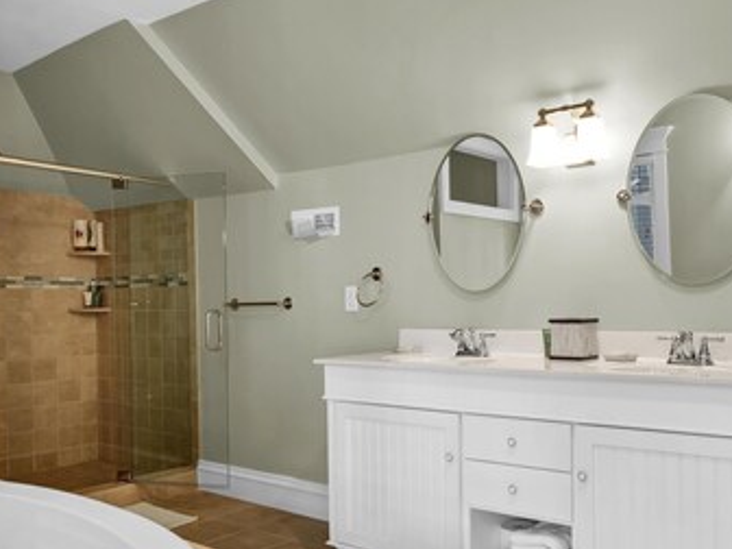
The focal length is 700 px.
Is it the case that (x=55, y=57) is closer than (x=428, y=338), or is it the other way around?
(x=428, y=338)

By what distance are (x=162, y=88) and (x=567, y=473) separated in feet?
9.02

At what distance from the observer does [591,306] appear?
102 inches

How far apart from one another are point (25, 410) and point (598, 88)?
364cm

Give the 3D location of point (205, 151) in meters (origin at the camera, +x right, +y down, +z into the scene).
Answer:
(-0.82, -0.64, 3.91)

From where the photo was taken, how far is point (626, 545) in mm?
1916

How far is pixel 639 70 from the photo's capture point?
7.79 feet

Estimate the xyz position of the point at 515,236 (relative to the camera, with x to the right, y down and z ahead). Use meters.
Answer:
(0.62, -0.16, 2.82)

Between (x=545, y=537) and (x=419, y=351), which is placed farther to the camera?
(x=419, y=351)

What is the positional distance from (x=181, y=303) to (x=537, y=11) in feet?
8.68

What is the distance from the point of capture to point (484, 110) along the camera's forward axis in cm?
286

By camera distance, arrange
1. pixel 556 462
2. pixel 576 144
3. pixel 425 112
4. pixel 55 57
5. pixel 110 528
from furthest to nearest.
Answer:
1. pixel 55 57
2. pixel 425 112
3. pixel 576 144
4. pixel 556 462
5. pixel 110 528

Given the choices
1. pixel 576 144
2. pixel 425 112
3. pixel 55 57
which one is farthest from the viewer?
pixel 55 57

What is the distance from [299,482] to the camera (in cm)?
364

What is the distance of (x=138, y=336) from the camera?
430 centimetres

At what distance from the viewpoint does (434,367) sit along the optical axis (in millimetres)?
2435

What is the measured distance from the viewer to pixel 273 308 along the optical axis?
3865mm

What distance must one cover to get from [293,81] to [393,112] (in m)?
0.50

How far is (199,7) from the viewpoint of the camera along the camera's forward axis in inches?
127

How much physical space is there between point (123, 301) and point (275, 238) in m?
1.12

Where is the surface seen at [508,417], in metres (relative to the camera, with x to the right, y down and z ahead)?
(0.47, 0.47, 2.23)

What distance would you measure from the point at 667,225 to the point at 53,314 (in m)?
3.63

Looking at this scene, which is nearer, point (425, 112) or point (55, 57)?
point (425, 112)
